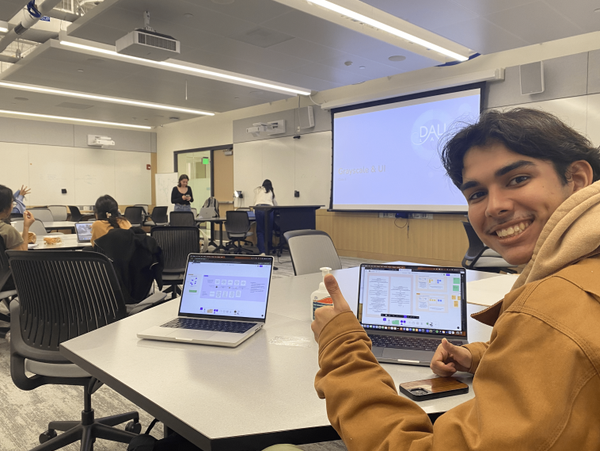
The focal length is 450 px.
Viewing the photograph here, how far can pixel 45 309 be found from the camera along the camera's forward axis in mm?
1909

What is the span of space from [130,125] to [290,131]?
5.33 m

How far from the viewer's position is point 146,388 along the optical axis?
110 cm

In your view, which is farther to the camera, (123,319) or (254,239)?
(254,239)

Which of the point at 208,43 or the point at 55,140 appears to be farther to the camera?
the point at 55,140

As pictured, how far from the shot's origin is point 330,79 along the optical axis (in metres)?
7.51

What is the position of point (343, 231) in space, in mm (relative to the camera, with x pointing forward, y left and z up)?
(8607, -826, -122)

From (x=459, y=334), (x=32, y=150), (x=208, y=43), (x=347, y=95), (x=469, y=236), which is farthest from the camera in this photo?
(x=32, y=150)

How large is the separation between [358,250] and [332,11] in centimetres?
444

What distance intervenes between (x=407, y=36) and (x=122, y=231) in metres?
4.16

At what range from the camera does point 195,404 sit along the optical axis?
40.1 inches

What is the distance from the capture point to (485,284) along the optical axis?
2.31m

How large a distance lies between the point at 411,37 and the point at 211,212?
5.33 meters

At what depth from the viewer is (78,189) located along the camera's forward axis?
40.0ft

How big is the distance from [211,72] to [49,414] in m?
5.81

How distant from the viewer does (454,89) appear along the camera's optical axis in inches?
271

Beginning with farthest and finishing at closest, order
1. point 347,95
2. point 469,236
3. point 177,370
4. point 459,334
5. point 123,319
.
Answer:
1. point 347,95
2. point 469,236
3. point 123,319
4. point 459,334
5. point 177,370

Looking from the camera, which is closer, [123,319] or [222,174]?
[123,319]

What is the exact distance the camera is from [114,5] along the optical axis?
4662 millimetres

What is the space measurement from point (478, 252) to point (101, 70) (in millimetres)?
6040

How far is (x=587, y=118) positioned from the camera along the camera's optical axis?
18.6 feet

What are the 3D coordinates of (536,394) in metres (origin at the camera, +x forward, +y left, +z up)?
(0.53, -0.28, -0.20)

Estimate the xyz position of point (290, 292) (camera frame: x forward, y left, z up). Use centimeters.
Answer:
(222, 5, -33)
